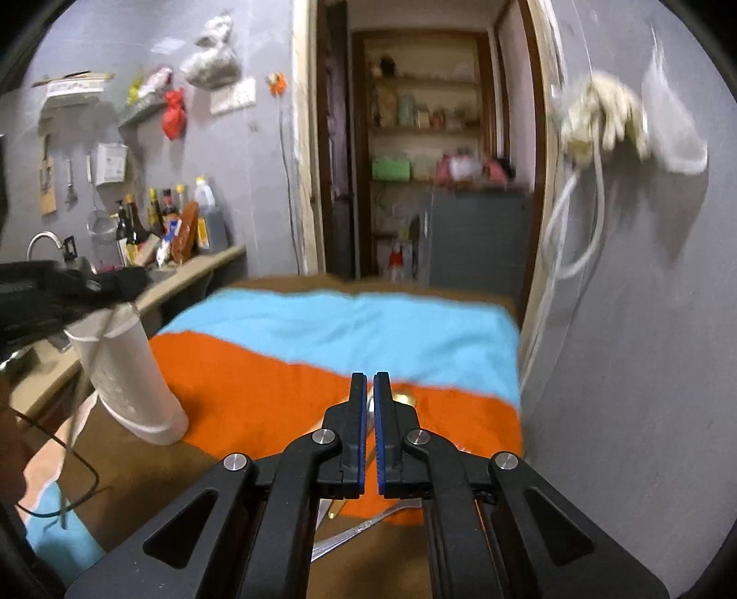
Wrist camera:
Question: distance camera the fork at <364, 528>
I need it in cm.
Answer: Roughly 15.2 centimeters.

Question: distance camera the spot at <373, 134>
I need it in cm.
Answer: Roughly 175.4 centimeters.

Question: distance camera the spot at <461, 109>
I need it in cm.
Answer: Roughly 155.8 centimeters.

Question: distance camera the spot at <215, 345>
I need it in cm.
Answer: Roughly 33.6 centimeters.

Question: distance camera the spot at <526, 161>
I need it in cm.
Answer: Roughly 115.4 centimeters.

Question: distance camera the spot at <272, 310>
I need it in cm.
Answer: Roughly 40.6 centimeters.

